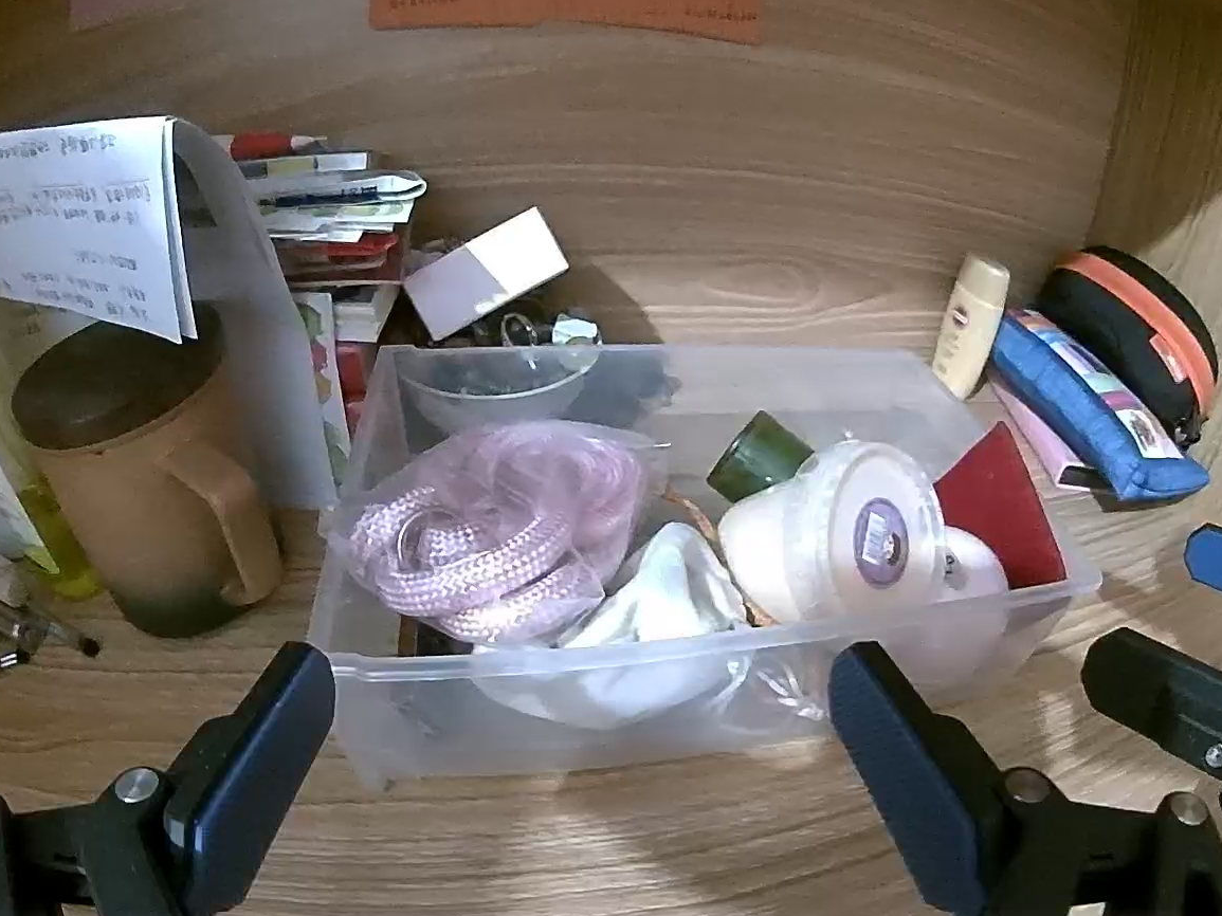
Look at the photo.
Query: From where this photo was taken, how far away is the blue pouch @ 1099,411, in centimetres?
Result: Maybe 32.2 cm.
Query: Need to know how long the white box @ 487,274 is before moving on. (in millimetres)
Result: About 76 mm.
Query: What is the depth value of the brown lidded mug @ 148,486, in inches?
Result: It's 7.7 in away.
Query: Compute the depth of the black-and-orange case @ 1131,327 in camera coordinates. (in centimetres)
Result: About 33.0 cm from the camera.
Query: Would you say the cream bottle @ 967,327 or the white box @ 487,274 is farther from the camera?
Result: It's the cream bottle.
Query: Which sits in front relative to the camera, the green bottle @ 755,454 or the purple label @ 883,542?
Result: The purple label sits closer.
